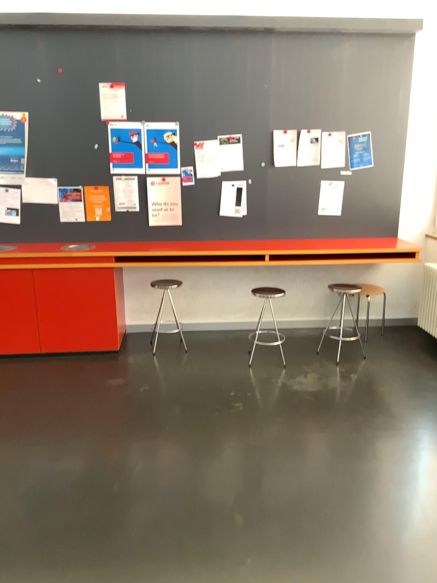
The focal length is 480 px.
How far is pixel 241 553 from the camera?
6.66 feet

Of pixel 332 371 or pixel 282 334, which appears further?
pixel 282 334

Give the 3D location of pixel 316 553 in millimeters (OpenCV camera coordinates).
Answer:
(414, 1123, 2027)

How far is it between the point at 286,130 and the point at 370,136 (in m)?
0.77

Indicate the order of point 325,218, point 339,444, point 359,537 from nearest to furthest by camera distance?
1. point 359,537
2. point 339,444
3. point 325,218

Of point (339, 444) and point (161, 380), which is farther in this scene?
point (161, 380)

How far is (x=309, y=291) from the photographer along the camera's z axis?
475cm

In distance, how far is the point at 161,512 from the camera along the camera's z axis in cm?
227

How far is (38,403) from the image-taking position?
3289 millimetres

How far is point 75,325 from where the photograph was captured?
4.05 metres

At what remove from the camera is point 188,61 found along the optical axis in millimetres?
4059

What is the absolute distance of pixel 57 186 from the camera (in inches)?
166

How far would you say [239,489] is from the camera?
2424 mm

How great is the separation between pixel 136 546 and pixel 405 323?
370 cm

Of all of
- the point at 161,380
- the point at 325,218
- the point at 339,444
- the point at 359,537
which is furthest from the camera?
the point at 325,218

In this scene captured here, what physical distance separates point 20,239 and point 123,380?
5.46 feet

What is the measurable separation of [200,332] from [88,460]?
7.09 ft

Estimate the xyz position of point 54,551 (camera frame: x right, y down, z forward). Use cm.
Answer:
(-69, 112, 204)

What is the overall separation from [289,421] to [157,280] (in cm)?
201

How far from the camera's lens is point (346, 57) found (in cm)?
413

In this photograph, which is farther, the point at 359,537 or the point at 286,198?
the point at 286,198

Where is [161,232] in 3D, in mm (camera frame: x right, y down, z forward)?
(-504, -475, 4363)

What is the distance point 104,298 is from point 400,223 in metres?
2.79
